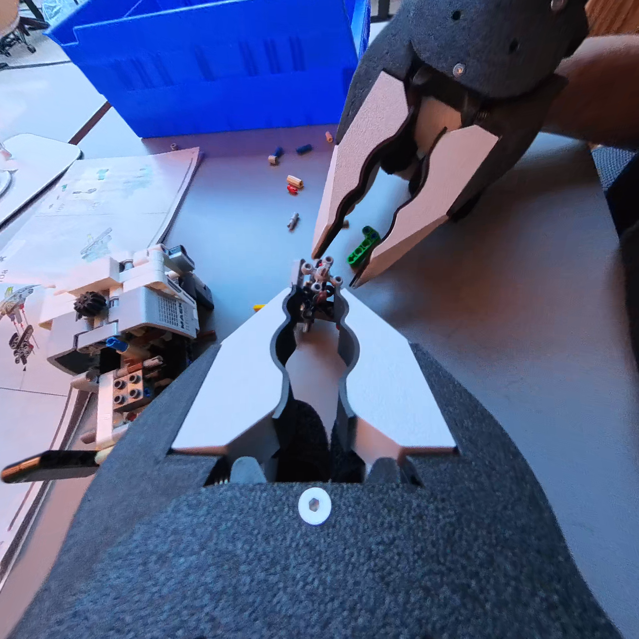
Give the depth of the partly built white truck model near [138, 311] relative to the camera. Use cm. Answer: 14.0
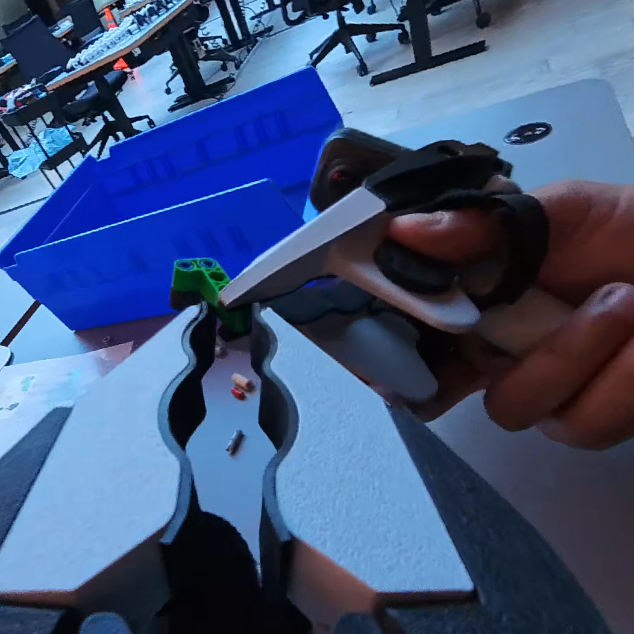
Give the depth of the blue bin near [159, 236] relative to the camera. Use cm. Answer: 36.7
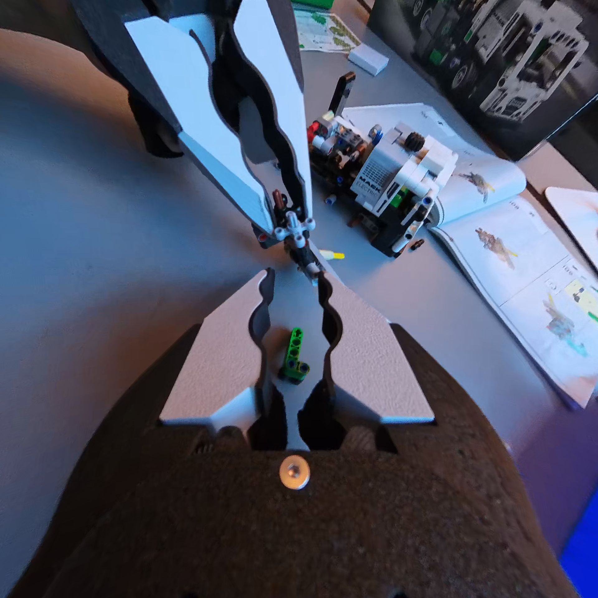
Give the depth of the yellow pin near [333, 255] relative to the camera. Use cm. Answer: 20.0
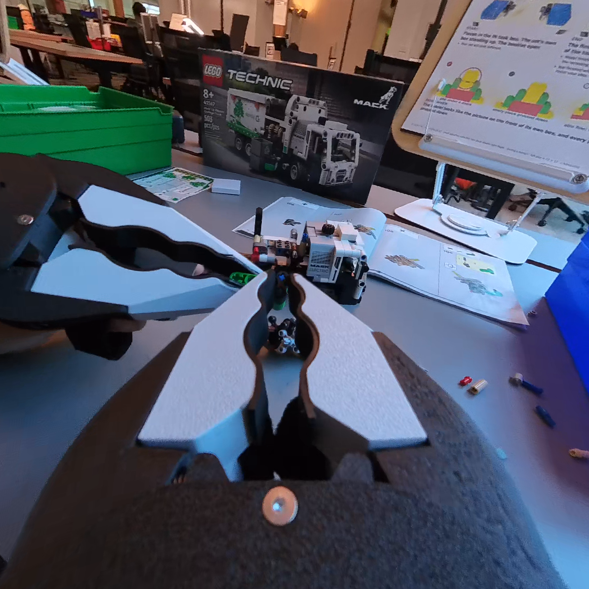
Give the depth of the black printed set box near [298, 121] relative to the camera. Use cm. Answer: 53.2
